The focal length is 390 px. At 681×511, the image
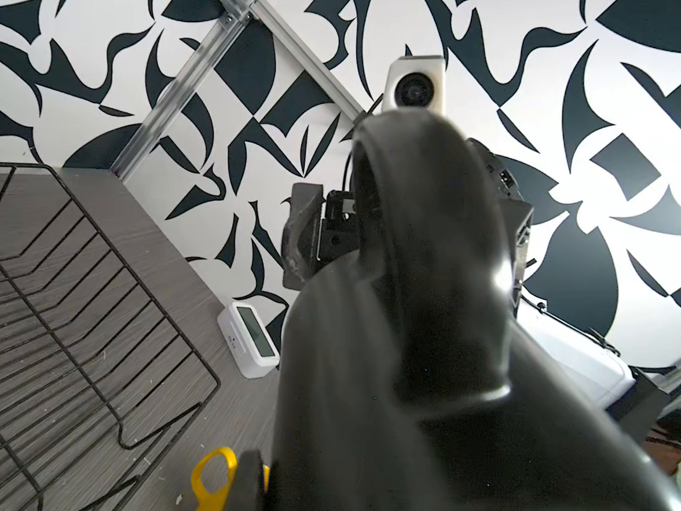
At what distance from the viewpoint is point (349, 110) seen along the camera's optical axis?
0.76m

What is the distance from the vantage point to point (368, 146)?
0.264 ft

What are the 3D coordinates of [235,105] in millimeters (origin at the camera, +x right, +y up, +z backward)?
(-224, 299, -796)

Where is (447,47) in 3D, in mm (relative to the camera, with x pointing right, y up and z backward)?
(188, 355, -749)

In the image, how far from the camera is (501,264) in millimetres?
65

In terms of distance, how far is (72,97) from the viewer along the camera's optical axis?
0.58 meters

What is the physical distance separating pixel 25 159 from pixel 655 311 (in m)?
1.13

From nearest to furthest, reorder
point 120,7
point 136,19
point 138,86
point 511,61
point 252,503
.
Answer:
point 252,503 < point 120,7 < point 136,19 < point 138,86 < point 511,61

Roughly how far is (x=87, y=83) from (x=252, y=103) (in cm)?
31.5

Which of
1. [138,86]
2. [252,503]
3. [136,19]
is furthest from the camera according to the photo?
[138,86]

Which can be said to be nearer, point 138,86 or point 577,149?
point 138,86

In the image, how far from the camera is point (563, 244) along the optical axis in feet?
2.58

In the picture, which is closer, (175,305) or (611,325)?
(175,305)

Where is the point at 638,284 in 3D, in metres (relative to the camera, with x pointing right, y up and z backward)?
(0.517, -0.047, -0.786)

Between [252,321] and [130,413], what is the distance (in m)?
0.33

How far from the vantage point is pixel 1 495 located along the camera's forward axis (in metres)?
0.29

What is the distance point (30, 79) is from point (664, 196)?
1.03m

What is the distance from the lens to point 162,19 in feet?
2.06

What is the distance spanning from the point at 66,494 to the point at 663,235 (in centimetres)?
95.2

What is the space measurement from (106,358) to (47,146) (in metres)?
0.40

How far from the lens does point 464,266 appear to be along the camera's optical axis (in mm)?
65

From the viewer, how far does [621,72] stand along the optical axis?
0.73m

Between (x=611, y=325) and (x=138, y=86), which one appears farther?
(x=611, y=325)
